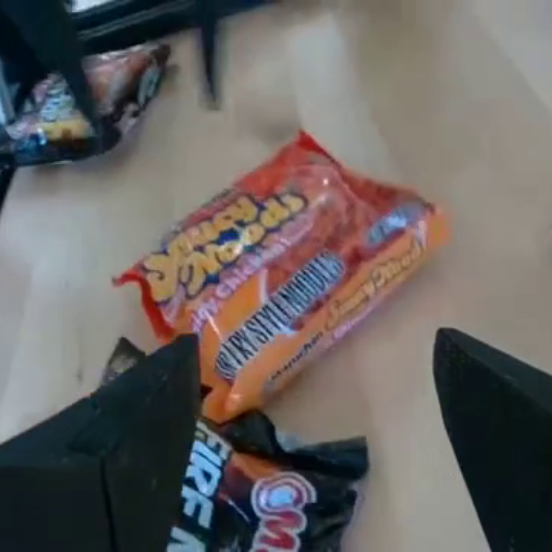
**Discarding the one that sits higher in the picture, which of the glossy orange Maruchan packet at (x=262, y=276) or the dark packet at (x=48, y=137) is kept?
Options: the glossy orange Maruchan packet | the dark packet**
the glossy orange Maruchan packet

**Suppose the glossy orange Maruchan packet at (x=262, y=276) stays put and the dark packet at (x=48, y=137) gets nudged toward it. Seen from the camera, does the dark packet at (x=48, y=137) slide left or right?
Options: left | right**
right

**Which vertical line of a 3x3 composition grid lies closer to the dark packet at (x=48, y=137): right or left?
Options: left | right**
left

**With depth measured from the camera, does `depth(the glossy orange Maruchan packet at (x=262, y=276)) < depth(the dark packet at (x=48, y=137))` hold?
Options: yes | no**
yes

